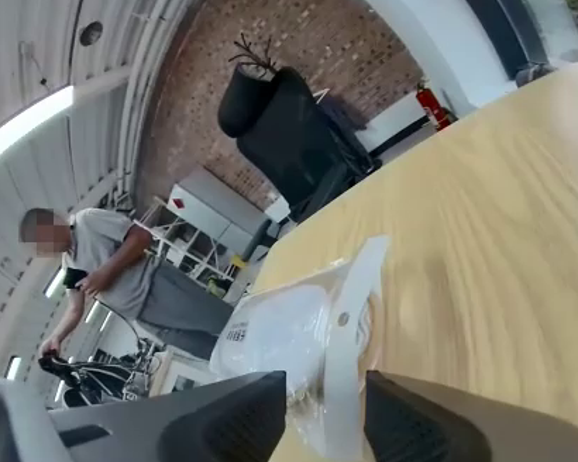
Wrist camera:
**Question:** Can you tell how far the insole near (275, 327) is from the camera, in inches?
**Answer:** 6.0 inches

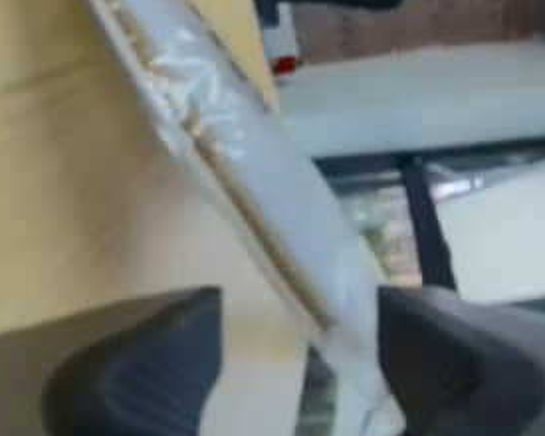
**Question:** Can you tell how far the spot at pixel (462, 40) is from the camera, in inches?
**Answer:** 69.6 inches

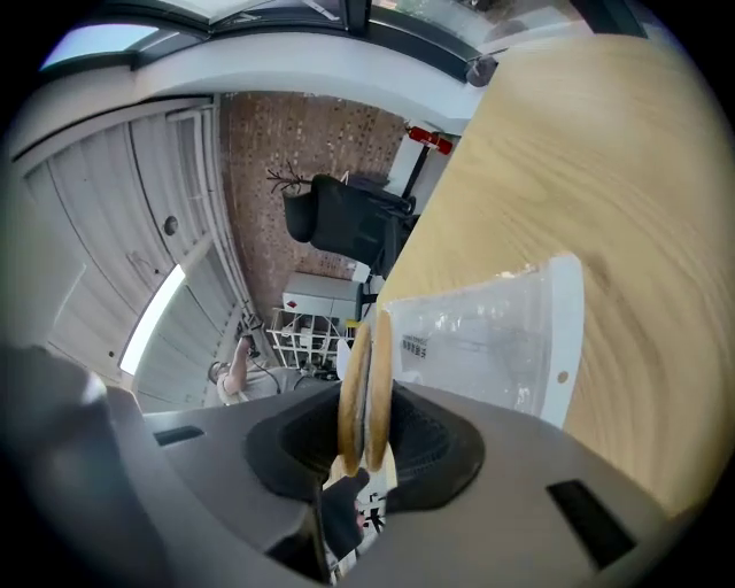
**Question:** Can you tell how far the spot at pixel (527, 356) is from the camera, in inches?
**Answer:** 4.1 inches

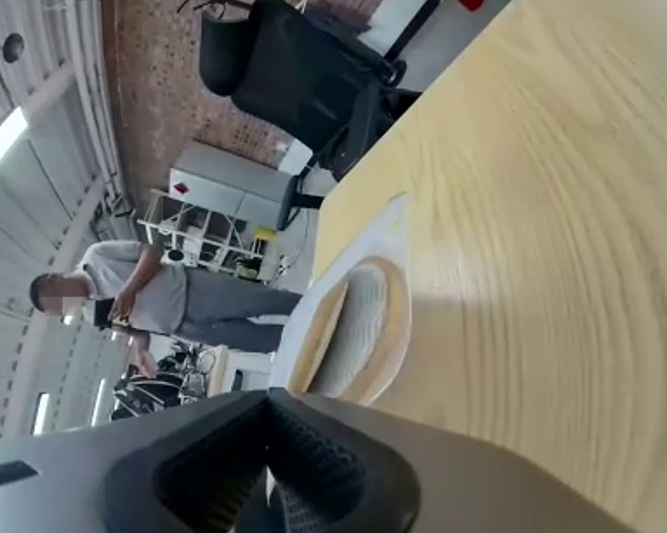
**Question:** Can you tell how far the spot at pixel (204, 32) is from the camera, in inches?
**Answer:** 22.6 inches

